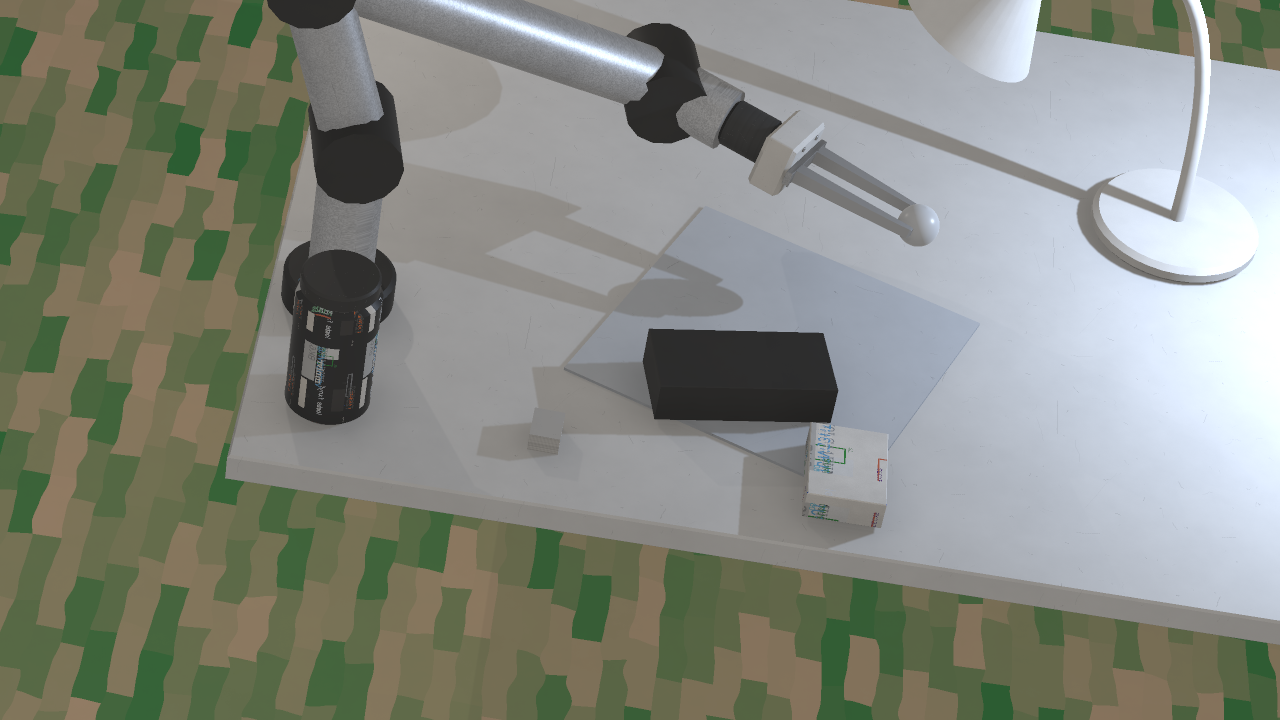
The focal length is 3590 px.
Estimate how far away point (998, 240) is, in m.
3.336
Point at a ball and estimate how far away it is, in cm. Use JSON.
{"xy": [920, 224], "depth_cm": 314.9}
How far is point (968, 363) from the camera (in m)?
3.192
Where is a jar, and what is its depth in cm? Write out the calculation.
Position in the image: (334, 337)
Opposite edges: (325, 424), (343, 250)
Size in the image = √((343 - 325)² + (424 - 250)²) = 175 px
Real size ≈ 15.0 cm
Distance = focal length · real size / size in the image = 3590 · 15.0 / 175 = 307.7 cm
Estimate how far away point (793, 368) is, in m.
3.087
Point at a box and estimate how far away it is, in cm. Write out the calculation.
Position in the image: (739, 376)
Opposite edges: (645, 374), (834, 377)
Size in the image = √((834 - 645)² + (377 - 374)²) = 189 px
Real size ≈ 16.2 cm
Distance = focal length · real size / size in the image = 3590 · 16.2 / 189 = 307.7 cm
